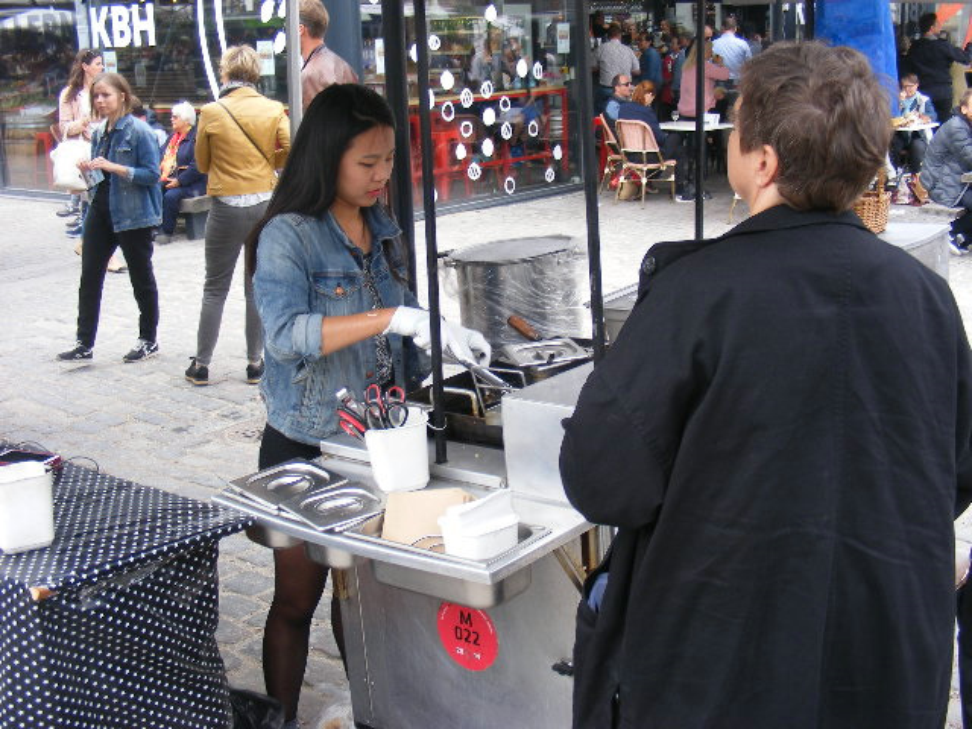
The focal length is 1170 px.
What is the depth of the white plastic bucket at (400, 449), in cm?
250.4
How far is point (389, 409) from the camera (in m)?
2.598
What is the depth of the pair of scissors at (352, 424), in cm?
266.4
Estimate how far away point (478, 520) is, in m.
2.178
